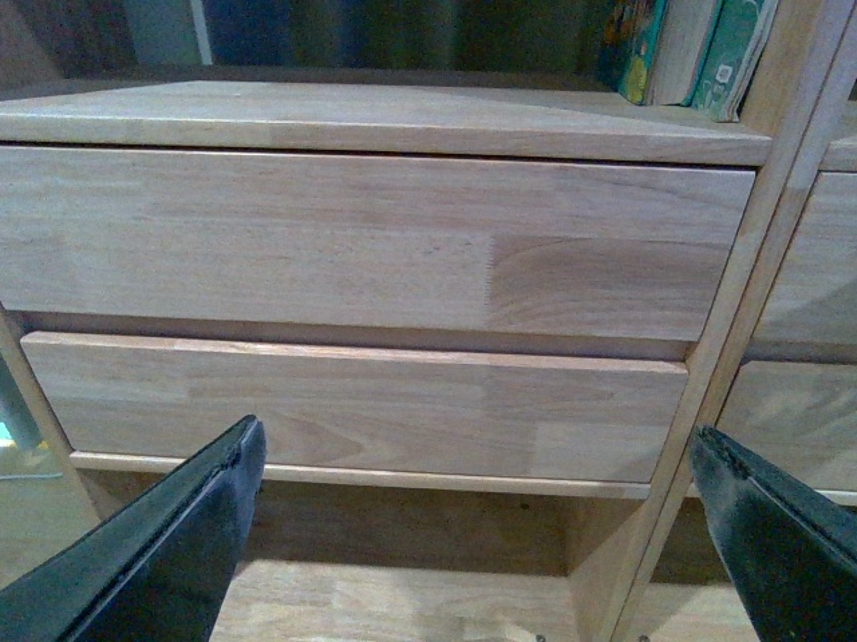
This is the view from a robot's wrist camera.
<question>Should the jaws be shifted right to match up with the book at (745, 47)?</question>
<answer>Yes.</answer>
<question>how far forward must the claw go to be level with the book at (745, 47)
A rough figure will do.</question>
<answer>The forward distance from the fingertips along the tool axis to the book at (745, 47) is 317 millimetres.</answer>
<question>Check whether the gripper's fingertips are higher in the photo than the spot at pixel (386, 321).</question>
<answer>No.</answer>
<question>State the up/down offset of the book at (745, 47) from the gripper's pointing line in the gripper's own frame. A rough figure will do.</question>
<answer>In the eye-in-hand camera, the up/down gap between the gripper's aim and the book at (745, 47) is 56 millimetres up.</answer>
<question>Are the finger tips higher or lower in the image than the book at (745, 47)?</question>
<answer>The finger tips are lower in the image.</answer>
